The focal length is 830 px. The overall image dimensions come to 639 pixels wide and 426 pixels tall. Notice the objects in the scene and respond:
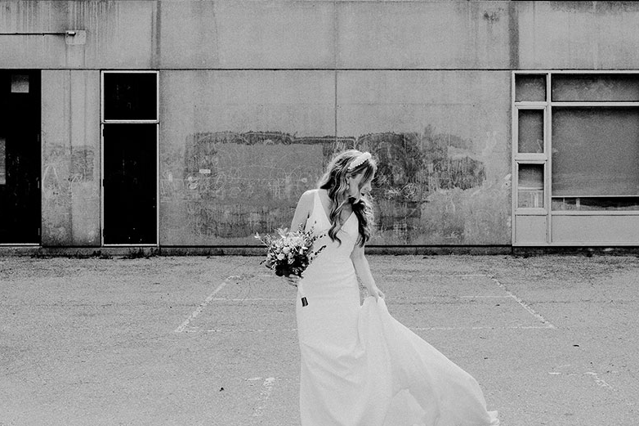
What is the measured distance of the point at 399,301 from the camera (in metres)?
11.5

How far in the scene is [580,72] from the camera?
16887 millimetres

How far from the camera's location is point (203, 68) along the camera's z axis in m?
17.0

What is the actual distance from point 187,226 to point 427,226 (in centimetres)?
491

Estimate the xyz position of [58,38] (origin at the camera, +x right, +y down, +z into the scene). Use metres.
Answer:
(-5.30, -3.55, 17.08)

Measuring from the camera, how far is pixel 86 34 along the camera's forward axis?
1705 centimetres

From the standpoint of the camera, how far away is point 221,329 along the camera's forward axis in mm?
9489

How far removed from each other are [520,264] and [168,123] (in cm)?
755

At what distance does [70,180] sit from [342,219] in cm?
1265

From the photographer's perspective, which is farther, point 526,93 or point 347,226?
point 526,93

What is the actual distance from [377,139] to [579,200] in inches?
171

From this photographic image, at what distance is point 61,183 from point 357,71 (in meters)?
6.45

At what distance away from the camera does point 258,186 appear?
16.9 metres

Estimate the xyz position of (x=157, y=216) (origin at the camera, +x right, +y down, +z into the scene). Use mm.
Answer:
(-3307, 69, 17036)

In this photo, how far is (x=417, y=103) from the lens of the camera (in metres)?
16.9

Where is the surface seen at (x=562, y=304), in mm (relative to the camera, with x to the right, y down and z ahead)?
(3290, 1239, 11110)

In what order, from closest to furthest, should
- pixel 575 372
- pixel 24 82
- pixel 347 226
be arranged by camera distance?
pixel 347 226
pixel 575 372
pixel 24 82

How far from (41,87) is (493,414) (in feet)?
45.5

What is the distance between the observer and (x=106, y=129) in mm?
17097

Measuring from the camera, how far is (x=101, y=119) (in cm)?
1704

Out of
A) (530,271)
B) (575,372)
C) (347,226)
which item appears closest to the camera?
(347,226)

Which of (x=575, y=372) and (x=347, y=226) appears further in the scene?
(x=575, y=372)

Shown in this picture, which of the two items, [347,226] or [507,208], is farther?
[507,208]
